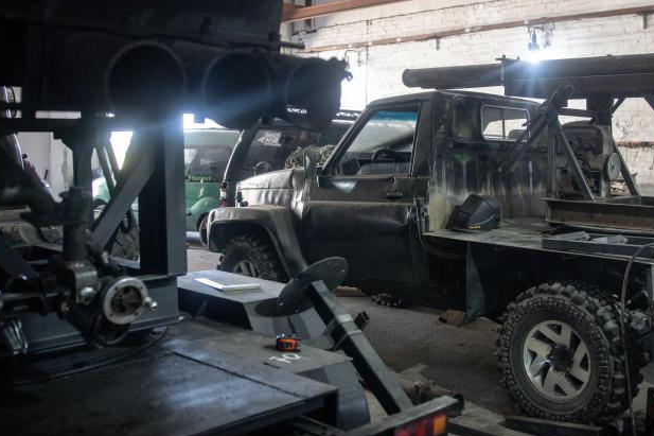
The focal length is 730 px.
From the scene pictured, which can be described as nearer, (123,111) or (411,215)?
(123,111)

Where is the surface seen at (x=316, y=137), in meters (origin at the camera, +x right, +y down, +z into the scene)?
(-0.17, -1.37, 12.32)

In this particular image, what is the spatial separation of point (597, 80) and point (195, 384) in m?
3.88

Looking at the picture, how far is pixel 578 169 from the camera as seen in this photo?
5.13 m

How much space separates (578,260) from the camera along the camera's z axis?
180 inches

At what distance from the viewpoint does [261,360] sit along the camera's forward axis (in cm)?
271

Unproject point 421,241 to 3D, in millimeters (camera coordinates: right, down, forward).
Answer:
(694, 171, 5300)

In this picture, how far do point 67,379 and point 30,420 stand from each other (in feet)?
1.23

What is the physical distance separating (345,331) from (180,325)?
73 cm

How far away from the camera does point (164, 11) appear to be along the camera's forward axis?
6.92ft

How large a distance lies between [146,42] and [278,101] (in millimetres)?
521

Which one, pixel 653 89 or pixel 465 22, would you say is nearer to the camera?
pixel 653 89

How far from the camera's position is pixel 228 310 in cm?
331

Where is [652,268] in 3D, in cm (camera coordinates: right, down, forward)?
(187, 30, 404)

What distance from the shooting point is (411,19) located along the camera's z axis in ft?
52.6

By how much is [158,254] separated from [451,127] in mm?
3140

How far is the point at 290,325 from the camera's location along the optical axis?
10.7 feet

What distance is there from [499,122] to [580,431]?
2.83m

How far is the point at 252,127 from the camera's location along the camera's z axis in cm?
244

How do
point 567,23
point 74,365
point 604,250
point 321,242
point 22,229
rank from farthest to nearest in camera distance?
point 567,23
point 321,242
point 22,229
point 604,250
point 74,365

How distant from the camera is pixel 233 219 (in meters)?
6.71

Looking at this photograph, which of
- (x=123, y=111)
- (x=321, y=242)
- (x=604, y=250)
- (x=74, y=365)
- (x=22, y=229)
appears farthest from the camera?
(x=321, y=242)
